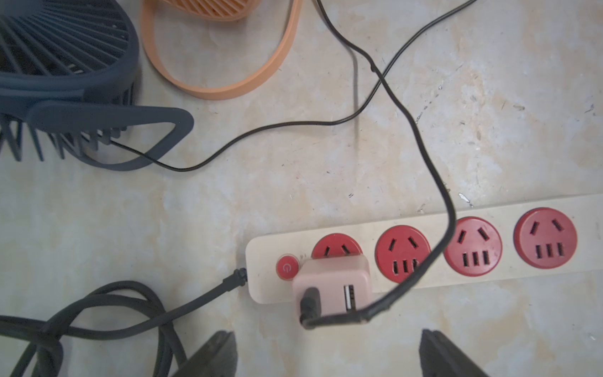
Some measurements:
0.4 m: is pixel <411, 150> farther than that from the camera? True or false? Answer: False
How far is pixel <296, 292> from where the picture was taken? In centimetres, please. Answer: 12.0 cm
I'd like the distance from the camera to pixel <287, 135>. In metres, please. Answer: 0.201 m
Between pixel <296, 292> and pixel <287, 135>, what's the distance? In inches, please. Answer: 4.8 in
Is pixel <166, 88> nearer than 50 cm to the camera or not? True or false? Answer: True
